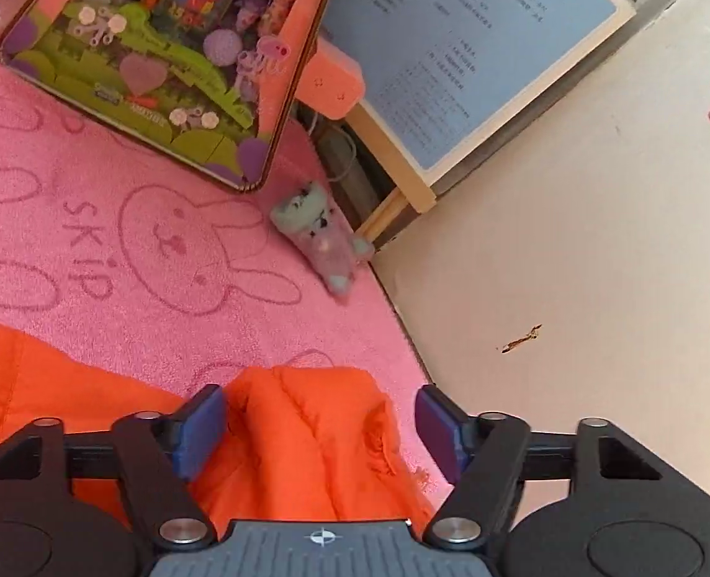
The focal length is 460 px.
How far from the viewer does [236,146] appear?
244 millimetres

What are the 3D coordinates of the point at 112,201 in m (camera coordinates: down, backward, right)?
(-0.040, -0.192, -0.113)

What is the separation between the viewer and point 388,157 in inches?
11.89

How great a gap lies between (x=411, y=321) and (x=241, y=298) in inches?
5.60

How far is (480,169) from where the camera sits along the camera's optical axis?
299 mm

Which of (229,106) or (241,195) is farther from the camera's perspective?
(241,195)

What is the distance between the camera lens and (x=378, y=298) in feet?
1.047

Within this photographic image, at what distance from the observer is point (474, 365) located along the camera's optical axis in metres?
0.299

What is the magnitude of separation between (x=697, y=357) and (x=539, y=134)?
0.561ft

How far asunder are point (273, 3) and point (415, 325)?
0.226 metres

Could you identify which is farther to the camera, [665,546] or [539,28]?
[539,28]

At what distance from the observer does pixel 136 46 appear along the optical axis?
196 millimetres

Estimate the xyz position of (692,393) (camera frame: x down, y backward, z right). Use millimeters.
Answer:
(61, -213, 198)

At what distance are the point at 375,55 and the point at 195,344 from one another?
230 mm

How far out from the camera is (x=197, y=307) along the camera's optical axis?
0.656 ft

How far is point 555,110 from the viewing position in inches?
10.48

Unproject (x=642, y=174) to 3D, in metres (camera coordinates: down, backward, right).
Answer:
(-0.068, -0.235, 0.174)

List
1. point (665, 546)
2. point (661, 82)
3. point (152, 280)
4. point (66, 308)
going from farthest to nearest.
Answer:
1. point (661, 82)
2. point (152, 280)
3. point (66, 308)
4. point (665, 546)

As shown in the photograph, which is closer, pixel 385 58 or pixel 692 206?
pixel 692 206

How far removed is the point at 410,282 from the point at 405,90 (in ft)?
0.439

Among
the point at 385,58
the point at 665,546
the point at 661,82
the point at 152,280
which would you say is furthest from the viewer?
the point at 385,58

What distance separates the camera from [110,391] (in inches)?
4.85
